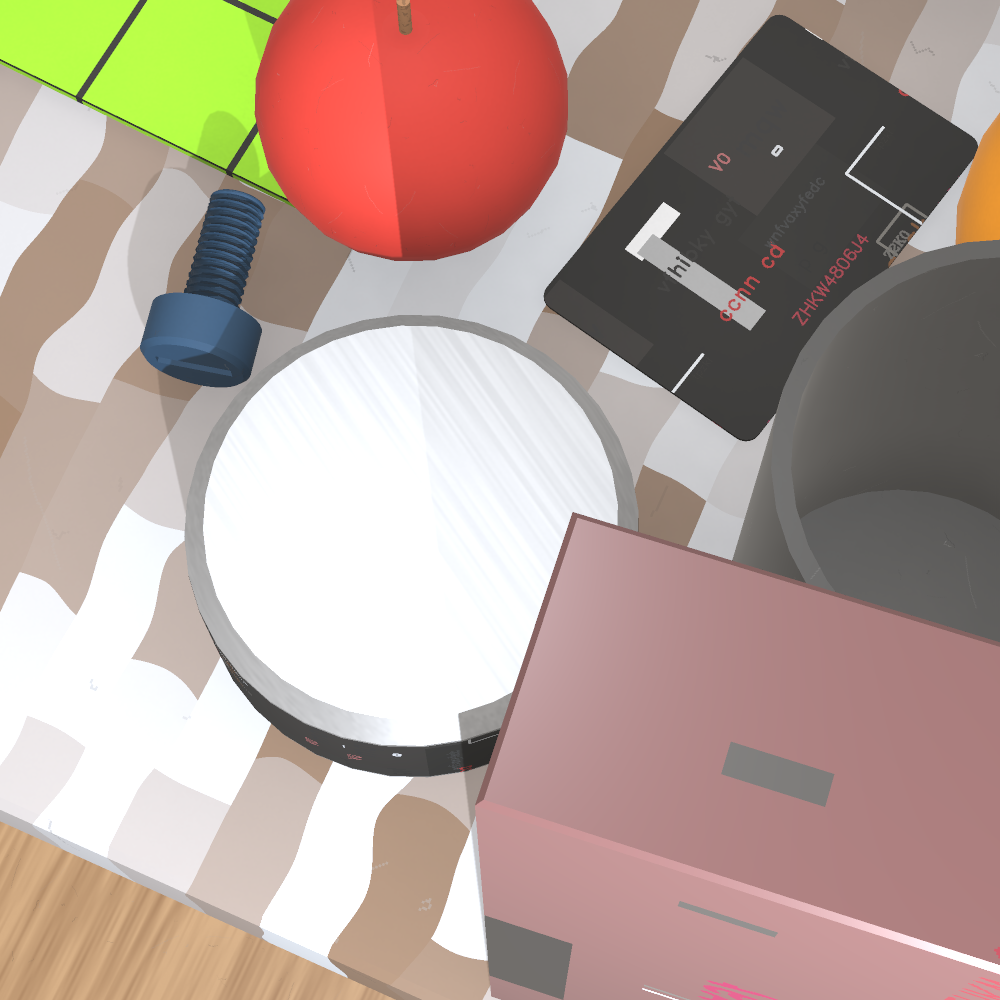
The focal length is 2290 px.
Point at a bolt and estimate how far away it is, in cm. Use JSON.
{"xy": [209, 307], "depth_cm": 45.2}
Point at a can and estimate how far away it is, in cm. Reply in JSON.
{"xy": [394, 533], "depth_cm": 42.3}
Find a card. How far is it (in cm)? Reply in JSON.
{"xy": [759, 223], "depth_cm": 48.1}
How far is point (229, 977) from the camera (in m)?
1.345
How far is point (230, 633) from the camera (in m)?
0.418
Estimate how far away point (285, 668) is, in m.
0.415
